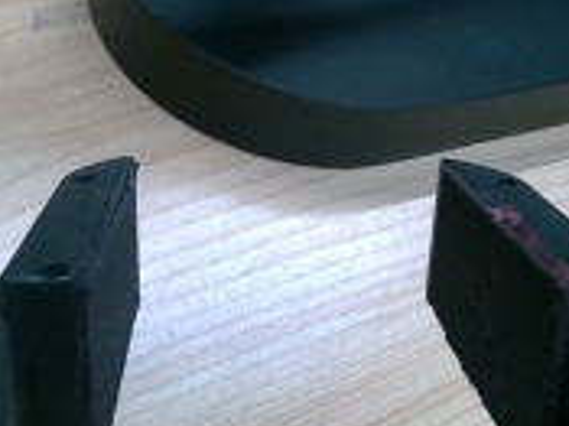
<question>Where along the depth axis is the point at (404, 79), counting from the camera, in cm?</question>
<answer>25.8 centimetres</answer>
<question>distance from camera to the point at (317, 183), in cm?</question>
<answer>22.2 centimetres</answer>
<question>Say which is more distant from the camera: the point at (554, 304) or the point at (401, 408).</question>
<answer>The point at (401, 408)</answer>
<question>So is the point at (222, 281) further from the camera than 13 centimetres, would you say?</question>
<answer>Yes</answer>
